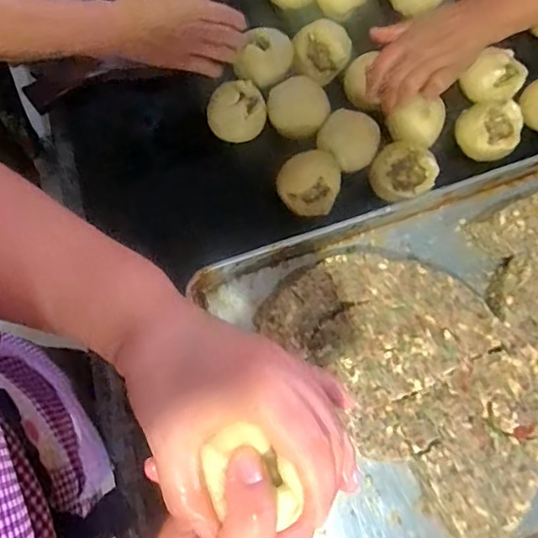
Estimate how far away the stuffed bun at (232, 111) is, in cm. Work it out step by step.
Edge pixels: (237, 79), (236, 143)
Physical size ≈ 8.2 cm
Size in pixels = sqrt((237 - 236)^2 + (143 - 79)^2) = 64 px
Focal length ≈ 530 px
Distance from the camera = focal length * physical size / size in pixels = 530 * 8.2 / 64 = 67.9 cm
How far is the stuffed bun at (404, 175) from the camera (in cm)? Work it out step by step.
Edge pixels: (368, 171), (439, 171)
Physical size ≈ 8.9 cm
Size in pixels = 439 - 368 = 71 px
Distance from the camera = focal length * physical size / size in pixels = 530 * 8.9 / 71 = 66.4 cm
